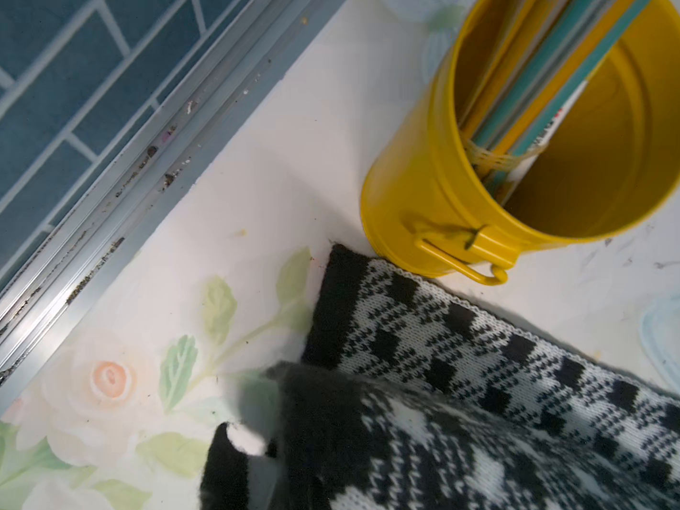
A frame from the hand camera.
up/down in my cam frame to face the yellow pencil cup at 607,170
Up.
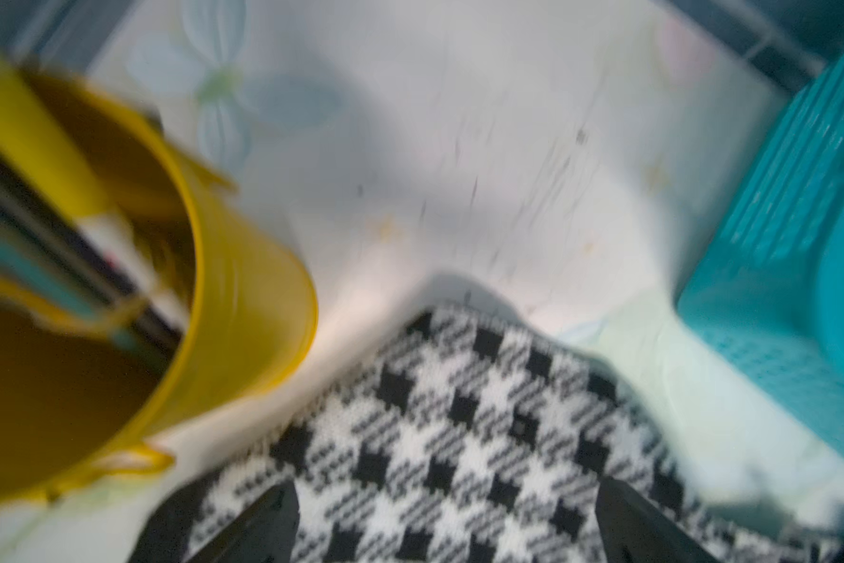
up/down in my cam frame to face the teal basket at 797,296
Up.
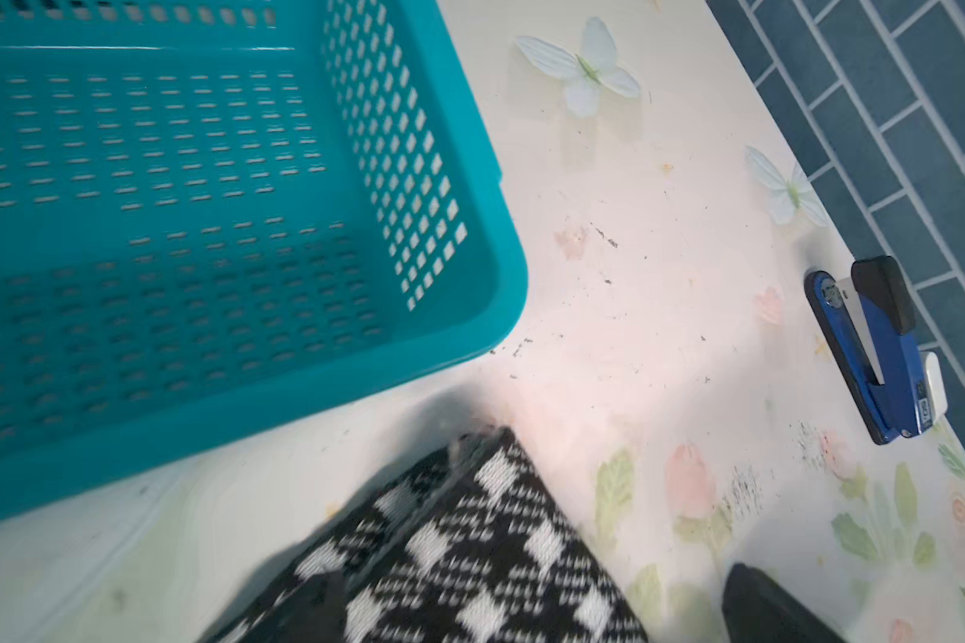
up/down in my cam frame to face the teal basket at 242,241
Up.
